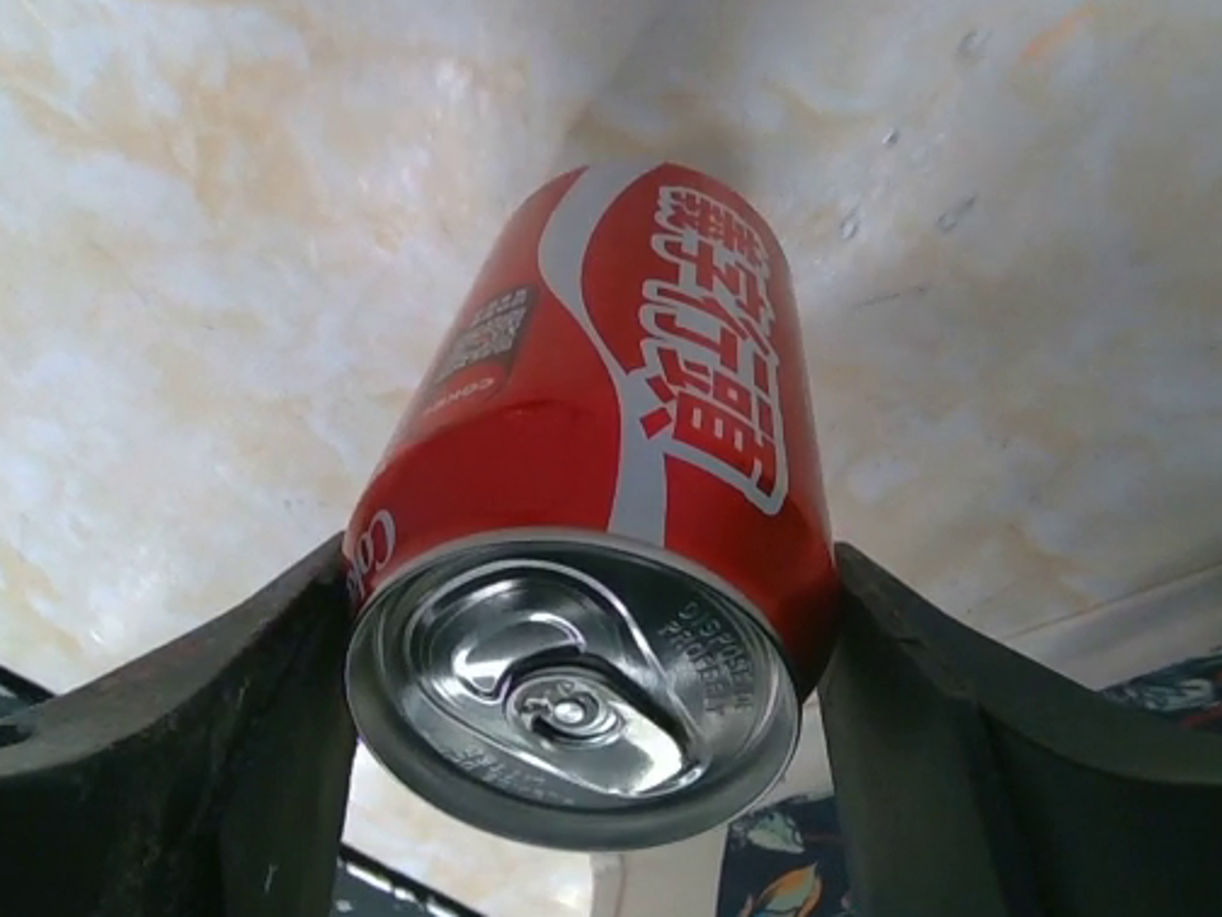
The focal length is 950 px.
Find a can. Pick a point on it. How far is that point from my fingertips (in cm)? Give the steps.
Where the fingertips would meet: at (603, 542), depth ≈ 14.9 cm
Can: at (592, 576), depth ≈ 10.6 cm
Forward = object depth - fingertip depth = 10.6 - 14.9 = -4.3 cm
Right of the fingertips ≈ 0.0 cm
Down from the fingertips ≈ -0.2 cm
Total distance = sqrt(forward^2 + right^2 + down^2) = sqrt((-4.3)^2 + 0.0^2 + (-0.2)^2) = 4.3 cm
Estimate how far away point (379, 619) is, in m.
0.11
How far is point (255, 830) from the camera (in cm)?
8.7
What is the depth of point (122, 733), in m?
0.07
